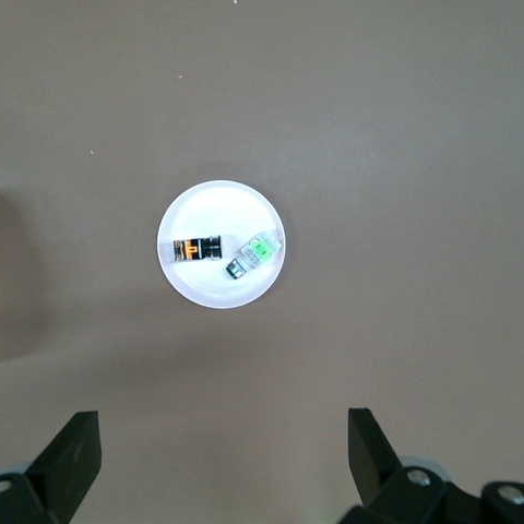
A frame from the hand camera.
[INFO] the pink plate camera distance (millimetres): 619
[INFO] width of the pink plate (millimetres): 183
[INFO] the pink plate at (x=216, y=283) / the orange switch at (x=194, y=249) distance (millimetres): 59
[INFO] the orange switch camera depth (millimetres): 605
